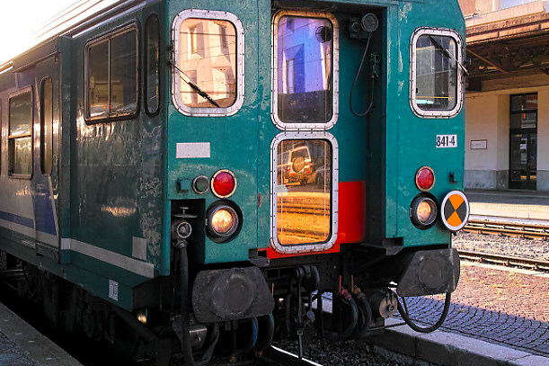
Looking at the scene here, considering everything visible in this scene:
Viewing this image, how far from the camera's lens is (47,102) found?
637 cm

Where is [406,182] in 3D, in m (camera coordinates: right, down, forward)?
(1.01, -0.01, 5.61)

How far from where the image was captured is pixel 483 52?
2428 cm

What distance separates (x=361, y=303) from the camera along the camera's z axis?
5670mm

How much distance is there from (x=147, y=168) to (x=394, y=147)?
191 centimetres

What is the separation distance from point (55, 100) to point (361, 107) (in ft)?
8.63

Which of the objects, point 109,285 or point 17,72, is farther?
point 17,72

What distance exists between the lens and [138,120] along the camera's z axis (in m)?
4.94

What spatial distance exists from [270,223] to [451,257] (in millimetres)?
1581

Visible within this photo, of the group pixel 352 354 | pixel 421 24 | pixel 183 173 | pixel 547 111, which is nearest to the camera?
pixel 183 173

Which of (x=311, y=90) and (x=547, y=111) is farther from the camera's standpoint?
(x=547, y=111)

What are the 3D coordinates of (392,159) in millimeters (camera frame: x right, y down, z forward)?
(893, -180, 5533)

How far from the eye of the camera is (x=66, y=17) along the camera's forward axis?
21.5ft

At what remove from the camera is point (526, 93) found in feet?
89.1

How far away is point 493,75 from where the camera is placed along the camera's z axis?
27.7 meters

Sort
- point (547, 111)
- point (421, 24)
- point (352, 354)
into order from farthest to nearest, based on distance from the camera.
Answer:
point (547, 111) > point (352, 354) > point (421, 24)

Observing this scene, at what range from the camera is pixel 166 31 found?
4.65m

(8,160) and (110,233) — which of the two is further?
(8,160)

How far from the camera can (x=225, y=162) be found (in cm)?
490

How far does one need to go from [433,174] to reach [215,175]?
1.88 metres

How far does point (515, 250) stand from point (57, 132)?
9549mm

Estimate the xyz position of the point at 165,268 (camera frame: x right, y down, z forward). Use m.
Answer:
(-0.70, 0.55, 4.69)

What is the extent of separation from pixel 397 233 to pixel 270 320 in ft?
3.84
